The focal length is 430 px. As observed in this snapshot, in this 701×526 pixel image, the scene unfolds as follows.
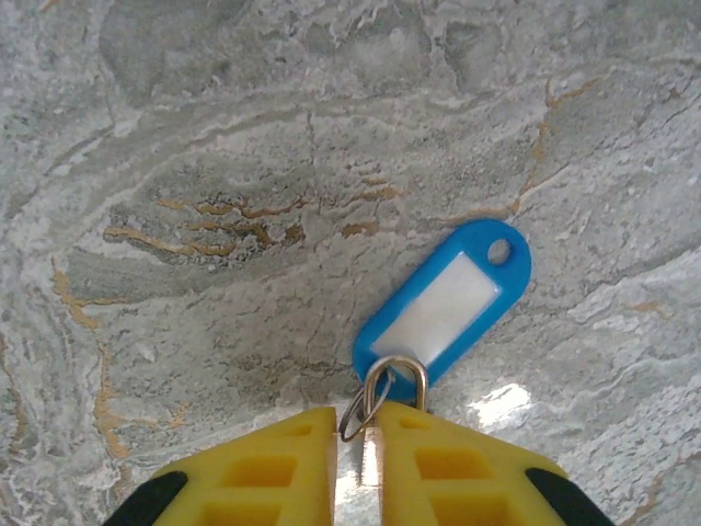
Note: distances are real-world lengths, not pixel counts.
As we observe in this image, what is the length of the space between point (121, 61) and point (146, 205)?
0.091 ft

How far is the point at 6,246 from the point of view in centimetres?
8.7

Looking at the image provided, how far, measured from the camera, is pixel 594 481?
113 millimetres

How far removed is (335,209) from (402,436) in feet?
0.154

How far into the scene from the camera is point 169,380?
0.097 meters

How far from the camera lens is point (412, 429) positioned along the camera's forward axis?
8.0cm

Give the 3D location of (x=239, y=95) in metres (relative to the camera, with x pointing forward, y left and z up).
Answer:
(0.085, 0.023, 0.034)

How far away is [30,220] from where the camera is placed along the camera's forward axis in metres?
0.087

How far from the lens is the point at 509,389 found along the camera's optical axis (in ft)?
0.344

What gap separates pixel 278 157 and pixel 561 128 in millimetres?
61

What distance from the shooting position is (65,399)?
96mm

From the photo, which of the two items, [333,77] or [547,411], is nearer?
[333,77]

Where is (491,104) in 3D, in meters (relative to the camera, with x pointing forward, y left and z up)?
(0.090, -0.029, 0.034)

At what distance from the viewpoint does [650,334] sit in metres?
0.105

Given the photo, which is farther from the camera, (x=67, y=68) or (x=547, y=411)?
(x=547, y=411)

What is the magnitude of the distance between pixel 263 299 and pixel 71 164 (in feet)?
0.155

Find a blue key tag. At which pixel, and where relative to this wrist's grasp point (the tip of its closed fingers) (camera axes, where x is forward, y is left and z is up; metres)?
(449, 301), offset (0.003, -0.021, 0.027)
